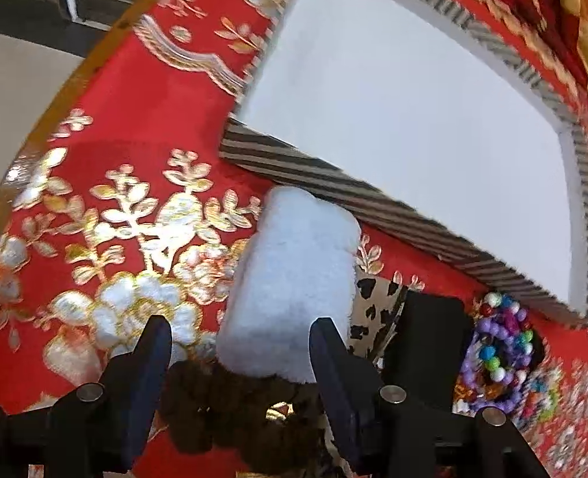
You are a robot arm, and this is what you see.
1. Report the depth value at the dark brown scrunchie seen at (237,412).
(1) 7.3 cm
(2) 13.7 cm
2
2. i need the depth for point (195,171)
(1) 9.7 cm
(2) 17.2 cm
2
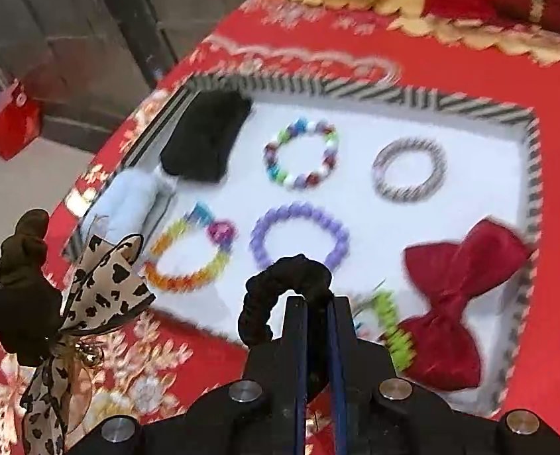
3. Report the depth value at the green clip seen at (393,326).
(1) 22.7 cm
(2) 73.6 cm
(3) 40.8 cm
1
4. i need the depth for the thin black scrunchie seen at (284,279)
(1) 13.0 cm
(2) 24.8 cm
(3) 6.8 cm
1
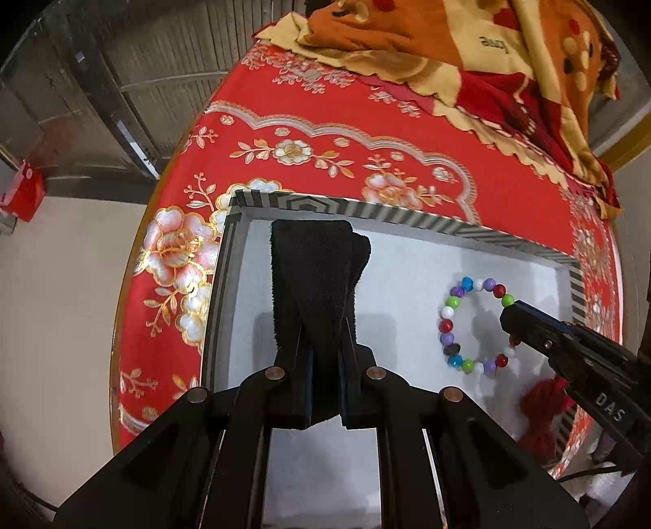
5. Report the depth value at the shallow box seen at (407,225).
(1) 5.8 cm
(2) 15.9 cm
(3) 3.5 cm
(4) 9.6 cm
2
6. i need the depth for point (393,152)
(1) 20.0 cm
(2) 13.7 cm
1
